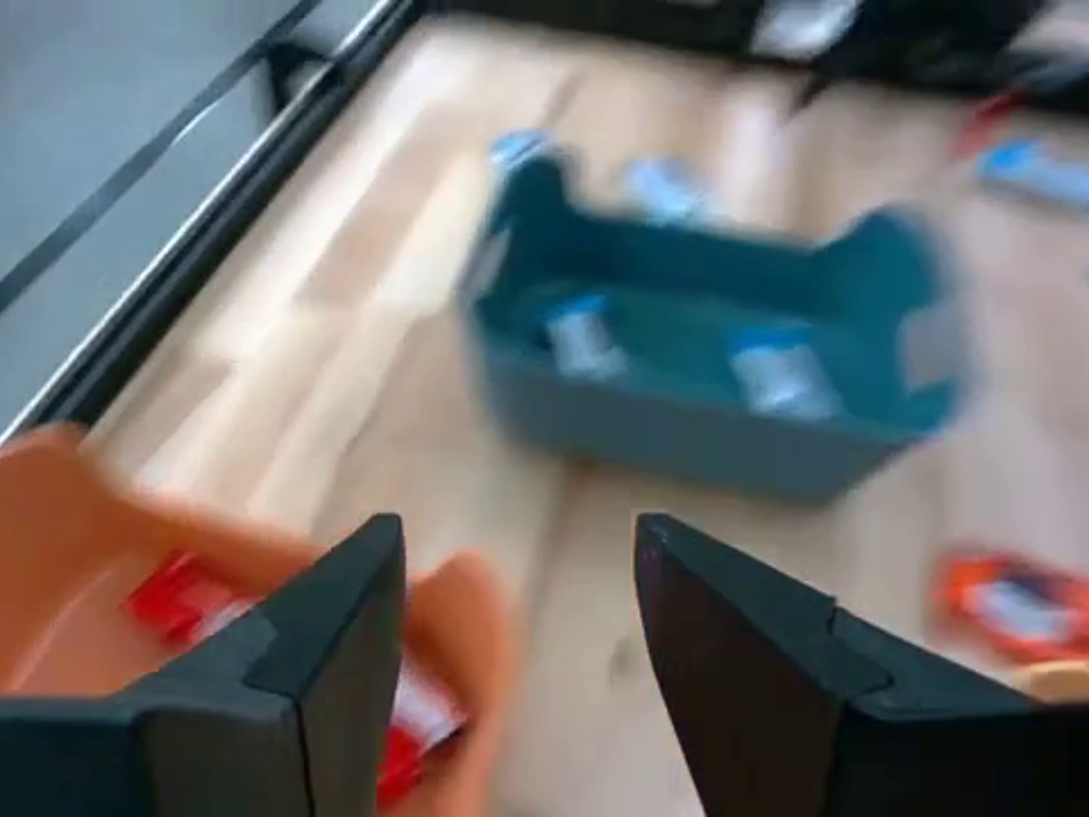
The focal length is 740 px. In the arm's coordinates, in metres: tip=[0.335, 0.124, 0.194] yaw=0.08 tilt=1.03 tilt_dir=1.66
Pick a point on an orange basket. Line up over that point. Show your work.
Orange basket: at (12, 575)
Going straight down, the gripper lands at: (502, 763)
Error right in the image ~ -0.182 m
Error up in the image ~ 0.074 m
Image right, in the arm's axes = (cos(yaw), sin(yaw)) = (cos(0.08), sin(0.08)) = (0.997, 0.080)
Image up, in the arm's axes = (-sin(yaw), cos(yaw)) = (-0.080, 0.997)
Move = error right * image right + error up * image up = -0.182 * (0.997, 0.080) + 0.074 * (-0.080, 0.997) = (-0.187, 0.059) m
New position = tip + move = (0.335, 0.124) + (-0.187, 0.059) = (0.148, 0.183) m
Length of the move = sqrt((-0.187)**2 + 0.059**2) = 0.196 m
Lined up before the move (within 0.02 m)? 0.196 >= 0.02, so no
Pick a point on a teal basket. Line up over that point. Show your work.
Teal basket: at (693, 284)
Going straight down, the gripper lands at: (502, 763)
Error right in the image ~ 0.114 m
Error up in the image ~ 0.250 m
Image right, in the arm's axes = (cos(yaw), sin(yaw)) = (cos(0.08), sin(0.08)) = (0.997, 0.080)
Image up, in the arm's axes = (-sin(yaw), cos(yaw)) = (-0.080, 0.997)
Move = error right * image right + error up * image up = 0.114 * (0.997, 0.080) + 0.250 * (-0.080, 0.997) = (0.094, 0.258) m
New position = tip + move = (0.335, 0.124) + (0.094, 0.258) = (0.429, 0.382) m
Length of the move = sqrt(0.094**2 + 0.258**2) = 0.275 m
Lined up before the move (within 0.02 m)? 0.275 >= 0.02, so no
